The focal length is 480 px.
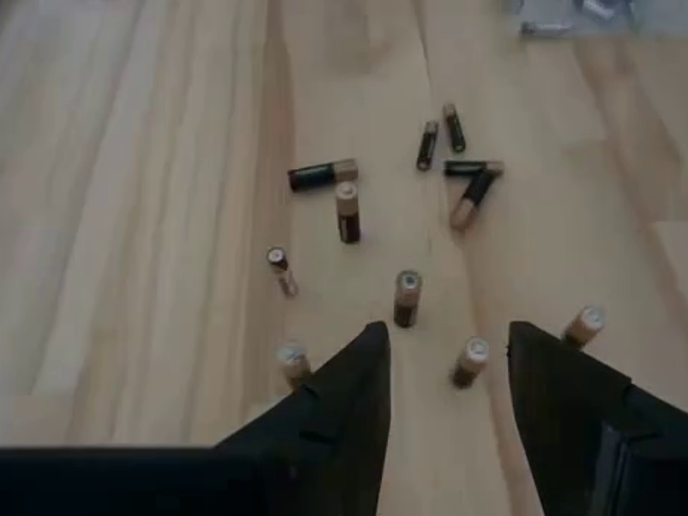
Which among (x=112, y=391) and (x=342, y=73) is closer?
(x=112, y=391)

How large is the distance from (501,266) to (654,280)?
0.101 metres

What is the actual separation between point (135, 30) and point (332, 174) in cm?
24.9

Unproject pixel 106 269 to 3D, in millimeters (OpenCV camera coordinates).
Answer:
(-150, 8, 322)

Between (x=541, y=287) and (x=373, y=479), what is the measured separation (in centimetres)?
24.4

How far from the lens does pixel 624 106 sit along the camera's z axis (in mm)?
372

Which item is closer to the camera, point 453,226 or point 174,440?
point 174,440

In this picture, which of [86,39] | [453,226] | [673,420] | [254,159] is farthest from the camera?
[86,39]

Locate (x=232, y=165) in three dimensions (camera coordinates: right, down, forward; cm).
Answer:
(-8.0, -6.7, 36.1)

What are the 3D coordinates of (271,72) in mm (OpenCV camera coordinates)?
(-60, -155, 411)

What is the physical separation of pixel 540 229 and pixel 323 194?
0.500 ft

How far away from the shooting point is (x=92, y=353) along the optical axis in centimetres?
29.4

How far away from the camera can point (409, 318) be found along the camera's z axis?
276 mm

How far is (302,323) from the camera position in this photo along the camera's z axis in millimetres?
294

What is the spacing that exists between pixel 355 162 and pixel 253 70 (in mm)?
133

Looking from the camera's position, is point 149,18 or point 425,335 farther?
point 149,18

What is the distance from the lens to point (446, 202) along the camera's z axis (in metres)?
0.333

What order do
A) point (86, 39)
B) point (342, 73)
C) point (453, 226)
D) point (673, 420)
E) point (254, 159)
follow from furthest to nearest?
point (86, 39)
point (342, 73)
point (254, 159)
point (453, 226)
point (673, 420)

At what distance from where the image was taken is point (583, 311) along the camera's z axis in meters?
0.234

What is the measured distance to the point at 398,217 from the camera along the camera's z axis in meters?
0.329

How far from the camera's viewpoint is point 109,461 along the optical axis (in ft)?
0.123

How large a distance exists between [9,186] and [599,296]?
40.9 cm

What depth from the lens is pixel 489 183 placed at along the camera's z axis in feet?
1.067
